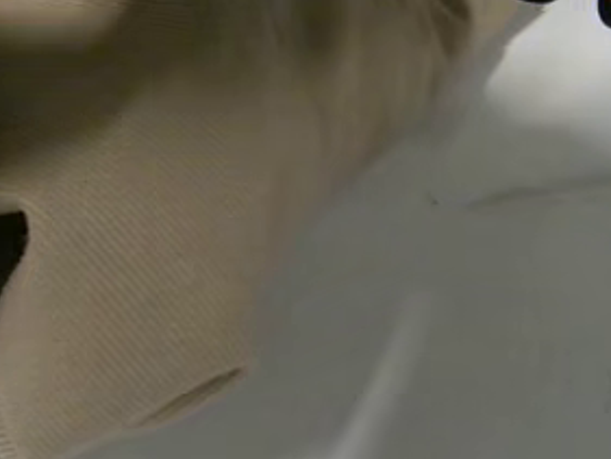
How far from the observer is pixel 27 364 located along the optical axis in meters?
0.093

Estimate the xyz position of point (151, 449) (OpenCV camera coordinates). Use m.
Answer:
(-0.022, 0.031, 0.120)

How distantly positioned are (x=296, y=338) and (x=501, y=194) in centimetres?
5.9

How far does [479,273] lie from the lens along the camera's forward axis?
0.497 ft

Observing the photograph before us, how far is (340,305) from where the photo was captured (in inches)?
5.72

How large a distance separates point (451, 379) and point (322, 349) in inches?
0.81

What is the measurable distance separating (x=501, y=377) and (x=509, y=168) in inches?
2.57

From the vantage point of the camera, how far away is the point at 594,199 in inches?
6.71

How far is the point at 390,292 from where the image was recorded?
0.485 feet

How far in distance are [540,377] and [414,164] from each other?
6.9 centimetres

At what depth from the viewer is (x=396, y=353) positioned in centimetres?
13.5

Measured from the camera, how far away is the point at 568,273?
150 mm

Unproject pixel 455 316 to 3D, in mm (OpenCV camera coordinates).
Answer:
(25, 14, 142)

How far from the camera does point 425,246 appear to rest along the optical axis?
0.159 meters

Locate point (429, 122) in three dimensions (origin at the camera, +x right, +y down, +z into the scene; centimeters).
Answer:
(2.9, -2.5, 20.2)

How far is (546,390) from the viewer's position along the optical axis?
0.126 meters
